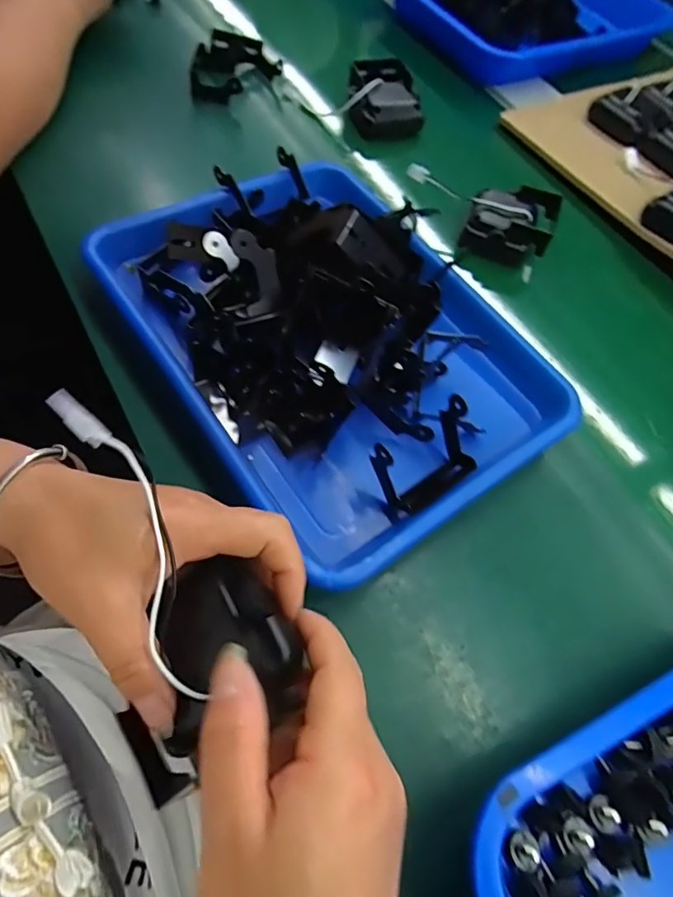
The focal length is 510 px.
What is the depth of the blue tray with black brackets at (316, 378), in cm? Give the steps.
Opposite edges: (113, 222), (376, 575)
True size ≈ 31.6 cm
Size in the image = sqrt((376 - 113)^2 + (575 - 222)^2) = 440 px
Distance from the camera = focal length * true size / size in the image = 510 * 31.6 / 440 = 36.6 cm
